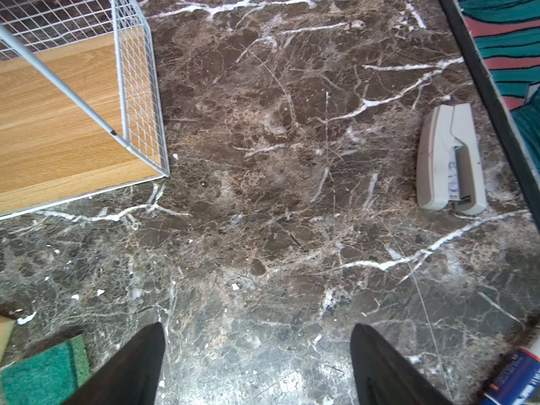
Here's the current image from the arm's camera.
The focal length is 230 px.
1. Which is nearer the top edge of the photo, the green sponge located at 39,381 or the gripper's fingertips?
The gripper's fingertips are nearer the top of the photo than the green sponge located at 39,381.
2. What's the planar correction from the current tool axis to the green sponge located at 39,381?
It's 21.1 centimeters to the left and 15.6 centimeters down.
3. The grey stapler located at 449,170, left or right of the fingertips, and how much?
About 19.2 centimeters to the right.
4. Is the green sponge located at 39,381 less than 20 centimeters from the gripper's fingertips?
no
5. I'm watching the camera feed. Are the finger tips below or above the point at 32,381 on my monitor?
In the photo, the finger tips are above the point at 32,381.
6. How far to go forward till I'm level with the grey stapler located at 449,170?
Looks like 15.9 centimeters.
